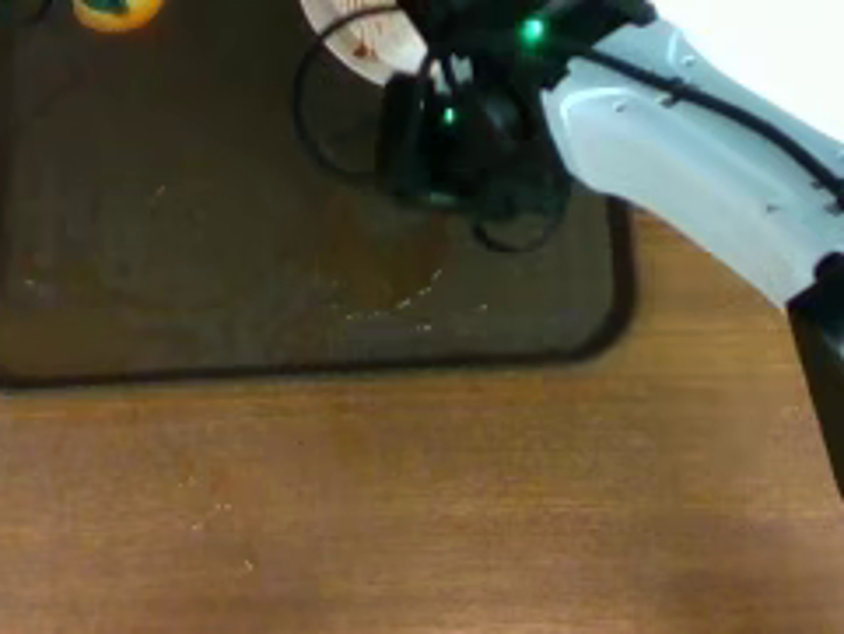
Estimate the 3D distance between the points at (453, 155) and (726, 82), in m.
0.23
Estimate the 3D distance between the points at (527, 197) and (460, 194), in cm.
3.7
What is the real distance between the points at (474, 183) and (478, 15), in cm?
12.1
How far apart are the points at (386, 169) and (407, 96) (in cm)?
4.2
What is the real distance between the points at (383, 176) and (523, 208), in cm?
7.8
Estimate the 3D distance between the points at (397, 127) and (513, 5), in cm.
12.8
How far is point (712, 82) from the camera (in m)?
0.62
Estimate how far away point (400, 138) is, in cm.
83.9
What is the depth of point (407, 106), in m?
0.84
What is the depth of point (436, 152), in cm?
83.2
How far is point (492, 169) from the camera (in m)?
0.80
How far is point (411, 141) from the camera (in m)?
0.84
